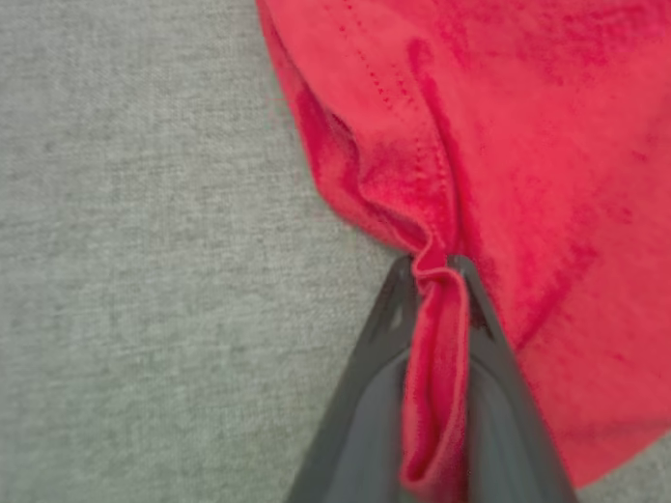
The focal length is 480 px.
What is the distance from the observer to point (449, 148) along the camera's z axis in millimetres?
100

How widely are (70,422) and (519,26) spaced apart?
0.418 feet

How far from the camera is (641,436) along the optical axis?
0.08 m

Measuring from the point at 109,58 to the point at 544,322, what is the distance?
119 mm

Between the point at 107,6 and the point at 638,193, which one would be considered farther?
the point at 107,6

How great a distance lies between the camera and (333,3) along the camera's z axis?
0.11 meters

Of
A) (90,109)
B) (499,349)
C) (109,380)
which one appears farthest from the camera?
(90,109)

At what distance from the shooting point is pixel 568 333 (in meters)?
0.09

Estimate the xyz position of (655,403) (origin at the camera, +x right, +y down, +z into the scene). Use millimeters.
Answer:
(59, 28, 79)

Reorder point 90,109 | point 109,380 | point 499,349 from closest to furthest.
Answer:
1. point 499,349
2. point 109,380
3. point 90,109

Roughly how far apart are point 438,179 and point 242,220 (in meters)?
0.04

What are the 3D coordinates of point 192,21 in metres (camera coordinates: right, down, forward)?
(-0.037, -0.060, 0.129)

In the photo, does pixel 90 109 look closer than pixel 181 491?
No

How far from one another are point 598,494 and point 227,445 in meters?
0.07

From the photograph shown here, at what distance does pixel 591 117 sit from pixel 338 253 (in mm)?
68

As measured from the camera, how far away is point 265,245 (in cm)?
10.2

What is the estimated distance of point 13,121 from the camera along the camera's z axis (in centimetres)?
11.8

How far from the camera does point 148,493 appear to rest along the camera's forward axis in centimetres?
8.7

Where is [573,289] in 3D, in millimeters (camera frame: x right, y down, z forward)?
(48, 8, 89)

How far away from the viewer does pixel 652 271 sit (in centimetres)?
8.5

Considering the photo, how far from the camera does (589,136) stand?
102 mm

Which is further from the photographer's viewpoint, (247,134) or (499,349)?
(247,134)

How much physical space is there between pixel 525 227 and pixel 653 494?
57 millimetres
